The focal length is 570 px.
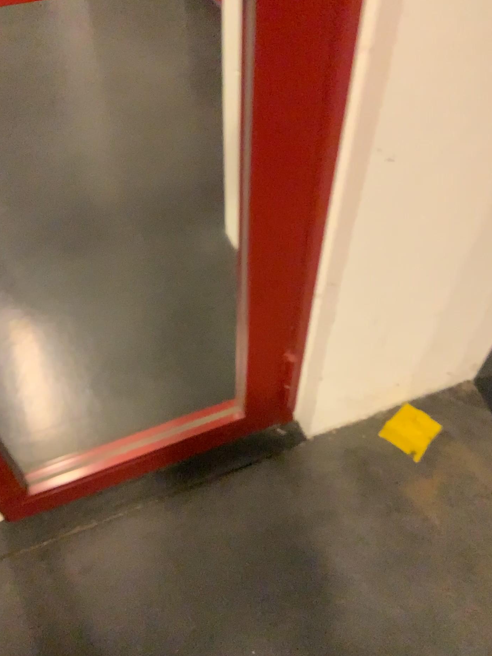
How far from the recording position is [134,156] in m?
2.09

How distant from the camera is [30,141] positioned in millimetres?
2147

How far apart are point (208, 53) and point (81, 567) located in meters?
2.28

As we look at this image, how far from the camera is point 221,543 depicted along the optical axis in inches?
47.6

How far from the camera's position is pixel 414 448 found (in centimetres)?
133

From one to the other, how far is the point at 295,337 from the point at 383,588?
1.77 feet

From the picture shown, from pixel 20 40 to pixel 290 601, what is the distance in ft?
8.79

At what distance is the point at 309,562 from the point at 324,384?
1.20 ft

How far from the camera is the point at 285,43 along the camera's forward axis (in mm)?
648

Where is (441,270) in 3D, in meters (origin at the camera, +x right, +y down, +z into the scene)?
(0.36, -0.10, 1.05)

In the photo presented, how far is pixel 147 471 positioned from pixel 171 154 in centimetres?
126

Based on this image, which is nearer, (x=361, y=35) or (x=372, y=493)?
(x=361, y=35)

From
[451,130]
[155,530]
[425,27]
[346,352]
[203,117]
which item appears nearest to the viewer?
[425,27]

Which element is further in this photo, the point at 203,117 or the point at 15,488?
the point at 203,117

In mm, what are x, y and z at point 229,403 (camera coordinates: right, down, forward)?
(-38, 173, 1314)

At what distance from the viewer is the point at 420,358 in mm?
1294

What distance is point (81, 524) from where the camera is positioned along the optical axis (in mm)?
1229

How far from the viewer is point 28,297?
1.65 metres

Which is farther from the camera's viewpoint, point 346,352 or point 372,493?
point 372,493

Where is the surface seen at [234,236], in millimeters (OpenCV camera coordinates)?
(-27, -226, 1406)

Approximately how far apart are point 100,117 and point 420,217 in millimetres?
1731

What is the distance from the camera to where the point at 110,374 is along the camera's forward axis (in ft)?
4.86

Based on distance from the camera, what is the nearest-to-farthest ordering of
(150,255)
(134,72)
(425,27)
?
(425,27) < (150,255) < (134,72)
